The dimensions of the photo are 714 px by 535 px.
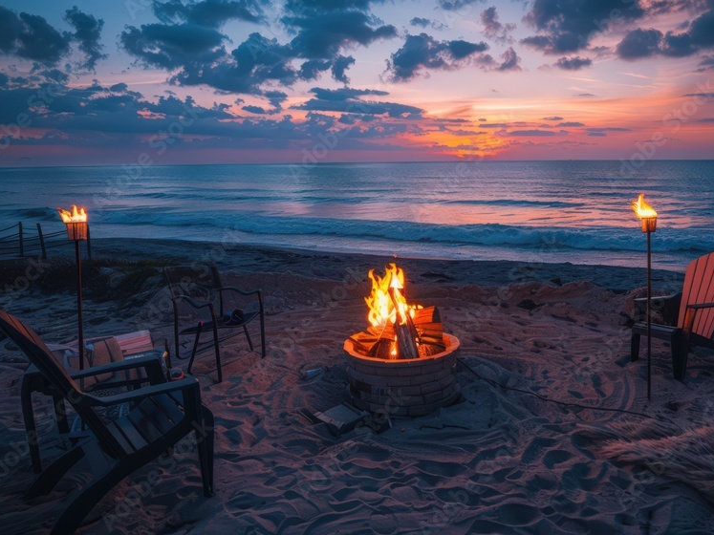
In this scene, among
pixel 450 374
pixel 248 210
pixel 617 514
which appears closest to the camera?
pixel 617 514

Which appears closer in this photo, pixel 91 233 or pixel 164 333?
pixel 164 333

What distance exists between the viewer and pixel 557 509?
2.62 metres

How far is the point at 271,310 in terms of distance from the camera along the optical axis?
7176 mm

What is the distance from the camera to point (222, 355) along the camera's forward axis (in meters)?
5.29

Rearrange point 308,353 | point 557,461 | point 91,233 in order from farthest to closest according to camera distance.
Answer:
point 91,233
point 308,353
point 557,461

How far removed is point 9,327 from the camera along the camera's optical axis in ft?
8.08

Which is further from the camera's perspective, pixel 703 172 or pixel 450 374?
pixel 703 172

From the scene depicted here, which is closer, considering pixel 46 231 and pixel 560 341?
pixel 560 341

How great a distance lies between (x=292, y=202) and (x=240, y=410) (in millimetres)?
29509

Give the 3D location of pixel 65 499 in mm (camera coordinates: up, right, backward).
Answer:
(-1260, -1573, -2866)

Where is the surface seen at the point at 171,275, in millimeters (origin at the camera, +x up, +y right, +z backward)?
(-128, -2897, -8164)

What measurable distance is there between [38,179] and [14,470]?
9009 cm

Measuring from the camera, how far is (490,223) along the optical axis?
20329 mm

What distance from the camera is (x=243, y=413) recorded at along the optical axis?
3991mm

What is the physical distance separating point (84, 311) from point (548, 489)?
6.61 metres

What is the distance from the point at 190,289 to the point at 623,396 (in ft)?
19.6

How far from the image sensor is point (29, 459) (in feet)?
10.9

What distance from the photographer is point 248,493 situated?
288cm

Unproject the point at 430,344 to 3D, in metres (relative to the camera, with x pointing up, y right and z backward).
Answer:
(-0.64, 0.62, -4.13)

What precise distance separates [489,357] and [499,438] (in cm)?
162

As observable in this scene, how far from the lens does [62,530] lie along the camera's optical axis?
2.54m

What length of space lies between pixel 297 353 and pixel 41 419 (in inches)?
86.0
